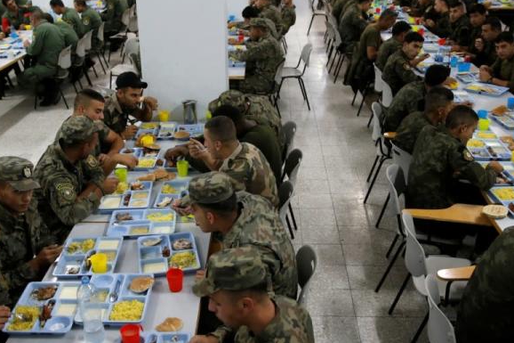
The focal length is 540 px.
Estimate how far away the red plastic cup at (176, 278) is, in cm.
330.1
